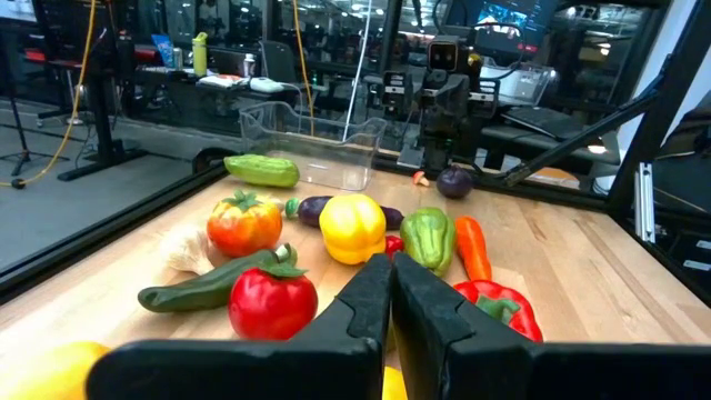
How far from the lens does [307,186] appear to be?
0.638 m

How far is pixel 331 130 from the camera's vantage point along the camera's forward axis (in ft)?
2.318

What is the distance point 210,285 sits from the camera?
324 mm

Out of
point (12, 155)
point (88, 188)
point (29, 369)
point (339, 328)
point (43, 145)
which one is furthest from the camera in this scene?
point (43, 145)

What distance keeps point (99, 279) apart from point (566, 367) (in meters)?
0.420

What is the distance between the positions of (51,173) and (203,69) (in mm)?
1389

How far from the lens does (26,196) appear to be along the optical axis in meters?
2.178

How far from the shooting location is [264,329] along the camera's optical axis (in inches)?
10.95

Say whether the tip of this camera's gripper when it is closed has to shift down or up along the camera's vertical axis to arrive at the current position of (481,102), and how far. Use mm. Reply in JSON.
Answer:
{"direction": "up", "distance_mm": 177}

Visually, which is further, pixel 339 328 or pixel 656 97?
pixel 656 97

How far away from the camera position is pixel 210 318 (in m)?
0.322

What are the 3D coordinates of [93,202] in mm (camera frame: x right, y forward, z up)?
(-1640, 2202, 7)

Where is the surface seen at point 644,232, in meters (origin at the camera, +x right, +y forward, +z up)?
(0.501, 0.623, -0.051)

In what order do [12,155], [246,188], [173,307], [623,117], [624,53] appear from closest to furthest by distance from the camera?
[173,307] < [246,188] < [623,117] < [12,155] < [624,53]

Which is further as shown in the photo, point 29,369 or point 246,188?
point 246,188

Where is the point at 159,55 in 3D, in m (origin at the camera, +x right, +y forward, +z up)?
(-1.256, 2.242, 0.937)

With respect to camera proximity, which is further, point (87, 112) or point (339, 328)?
point (87, 112)

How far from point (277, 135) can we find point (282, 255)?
300 mm

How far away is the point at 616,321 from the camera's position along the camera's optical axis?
394 millimetres

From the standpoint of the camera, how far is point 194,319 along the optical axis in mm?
318

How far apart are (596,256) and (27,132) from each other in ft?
13.823

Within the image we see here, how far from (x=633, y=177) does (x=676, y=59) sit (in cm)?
20.9

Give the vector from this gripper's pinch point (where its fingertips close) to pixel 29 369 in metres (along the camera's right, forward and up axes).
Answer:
(-0.204, 0.101, -0.079)

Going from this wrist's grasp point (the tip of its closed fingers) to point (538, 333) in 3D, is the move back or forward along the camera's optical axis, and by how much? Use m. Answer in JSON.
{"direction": "forward", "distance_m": 0.148}

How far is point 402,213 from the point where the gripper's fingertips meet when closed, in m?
0.480

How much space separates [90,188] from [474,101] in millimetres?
2696

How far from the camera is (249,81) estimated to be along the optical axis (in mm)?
2058
